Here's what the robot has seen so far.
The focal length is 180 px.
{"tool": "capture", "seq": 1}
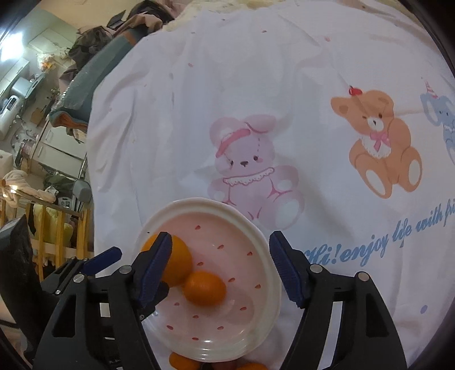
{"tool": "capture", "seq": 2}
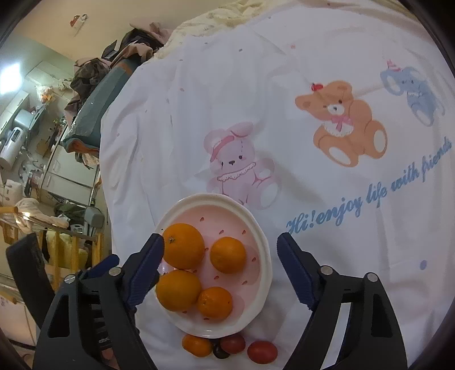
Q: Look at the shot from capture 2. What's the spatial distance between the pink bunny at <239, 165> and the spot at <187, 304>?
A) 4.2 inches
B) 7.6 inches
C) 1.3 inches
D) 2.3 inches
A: B
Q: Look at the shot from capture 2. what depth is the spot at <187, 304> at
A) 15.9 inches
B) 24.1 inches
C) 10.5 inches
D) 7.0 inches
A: D
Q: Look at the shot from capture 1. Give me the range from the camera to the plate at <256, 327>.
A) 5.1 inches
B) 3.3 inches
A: A
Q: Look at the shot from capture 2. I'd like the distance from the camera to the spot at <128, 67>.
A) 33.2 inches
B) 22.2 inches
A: B
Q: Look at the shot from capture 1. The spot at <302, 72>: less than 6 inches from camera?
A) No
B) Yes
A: A
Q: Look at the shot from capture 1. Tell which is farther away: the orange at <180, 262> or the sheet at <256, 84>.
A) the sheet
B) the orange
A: A
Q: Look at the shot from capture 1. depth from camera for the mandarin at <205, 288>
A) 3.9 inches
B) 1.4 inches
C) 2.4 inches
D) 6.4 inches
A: D
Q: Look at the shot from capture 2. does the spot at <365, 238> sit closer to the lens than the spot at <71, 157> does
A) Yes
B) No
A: A
